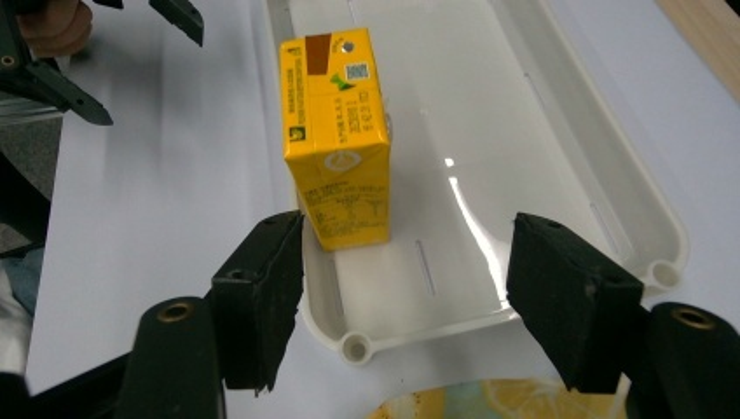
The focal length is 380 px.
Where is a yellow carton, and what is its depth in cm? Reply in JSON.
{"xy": [335, 130], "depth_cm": 14.6}
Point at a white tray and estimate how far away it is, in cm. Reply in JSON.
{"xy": [512, 145], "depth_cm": 27.1}
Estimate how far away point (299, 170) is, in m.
0.152
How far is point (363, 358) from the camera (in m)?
0.179
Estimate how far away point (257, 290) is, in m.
0.068
